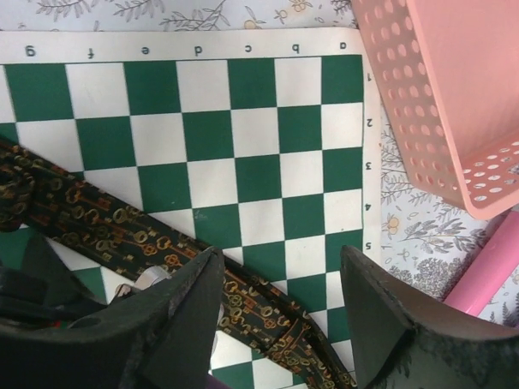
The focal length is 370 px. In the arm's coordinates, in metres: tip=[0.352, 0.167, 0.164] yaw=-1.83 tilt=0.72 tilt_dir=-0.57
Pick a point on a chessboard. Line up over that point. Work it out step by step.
Chessboard: at (214, 124)
Going straight down, the gripper lands at: (233, 195)
Gap right in the image ≈ -0.013 m
Gap up in the image ≈ 0.056 m
Image right, in the arm's axes = (cos(yaw), sin(yaw)) = (cos(-1.83), sin(-1.83)) = (-0.256, -0.967)
Image up, in the arm's axes = (-sin(yaw), cos(yaw)) = (0.967, -0.256)
Move = gap right × image right + gap up × image up = -0.013 × (-0.256, -0.967) + 0.056 × (0.967, -0.256) = (0.057, -0.002) m
Target = tip + move = (0.352, 0.167) + (0.057, -0.002) = (0.409, 0.165) m
Length of the move = √(0.057² + (-0.002)²) = 0.057 m
Lined up already (within 0.02 m)? 0.057 ≥ 0.02, so no
